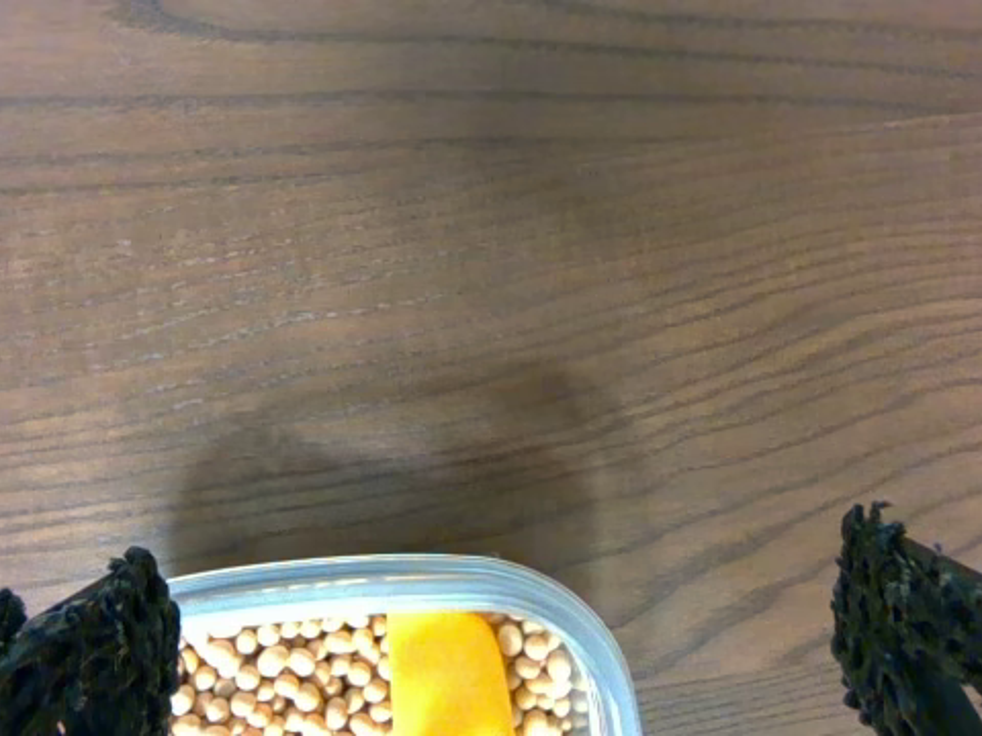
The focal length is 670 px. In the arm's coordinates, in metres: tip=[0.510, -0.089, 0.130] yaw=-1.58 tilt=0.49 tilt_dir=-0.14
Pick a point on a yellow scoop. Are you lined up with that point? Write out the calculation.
Yellow scoop: pixel (447, 665)
Where the gripper would land: (459, 486)
Gap right in the image ~ -0.005 m
Gap up in the image ~ -0.038 m
Image right, in the arm's axes = (cos(yaw), sin(yaw)) = (cos(-1.58), sin(-1.58)) = (-0.009, -1.000)
Image up, in the arm's axes = (-sin(yaw), cos(yaw)) = (1.000, -0.009)
Move = gap right * image right + gap up * image up = -0.005 * (-0.009, -1.000) + (-0.038) * (1.000, -0.009) = (-0.038, 0.005) m
New position = tip + move = (0.510, -0.089) + (-0.038, 0.005) = (0.472, -0.084) m
Distance to move = sqrt((-0.038)**2 + 0.005**2) = 0.038 m
Lined up (within 0.02 m)? 0.038 >= 0.02, so no
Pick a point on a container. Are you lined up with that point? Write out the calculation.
Container: pixel (379, 583)
Where the gripper would land: (459, 486)
Gap right in the image ~ -0.021 m
Gap up in the image ~ -0.015 m
Image right, in the arm's axes = (cos(yaw), sin(yaw)) = (cos(-1.58), sin(-1.58)) = (-0.009, -1.000)
Image up, in the arm's axes = (-sin(yaw), cos(yaw)) = (1.000, -0.009)
Move = gap right * image right + gap up * image up = -0.021 * (-0.009, -1.000) + (-0.015) * (1.000, -0.009) = (-0.015, 0.021) m
New position = tip + move = (0.510, -0.089) + (-0.015, 0.021) = (0.495, -0.068) m
Distance to move = sqrt((-0.015)**2 + 0.021**2) = 0.026 m
Lined up (within 0.02 m)? 0.026 >= 0.02, so no
